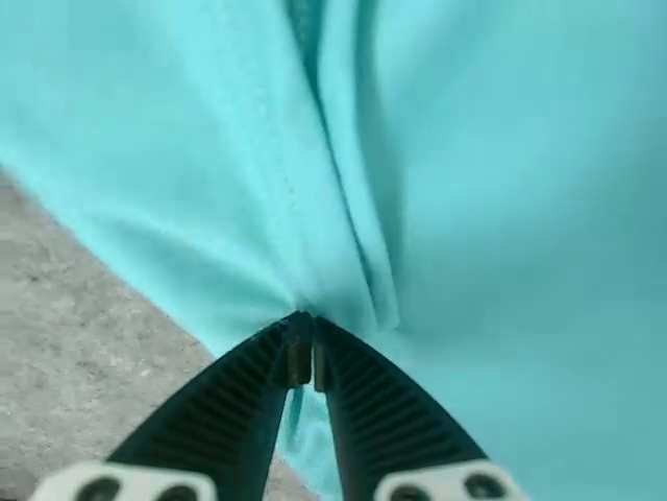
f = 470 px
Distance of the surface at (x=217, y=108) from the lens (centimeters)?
approximately 10.3 centimeters
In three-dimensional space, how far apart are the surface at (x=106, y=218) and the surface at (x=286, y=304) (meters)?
approximately 0.052 meters
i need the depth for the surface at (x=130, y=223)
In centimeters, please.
approximately 12.1 centimeters
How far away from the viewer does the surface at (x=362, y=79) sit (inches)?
approximately 3.9 inches
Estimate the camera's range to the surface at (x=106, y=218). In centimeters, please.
approximately 12.0 centimeters
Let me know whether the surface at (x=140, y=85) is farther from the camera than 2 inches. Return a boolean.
true
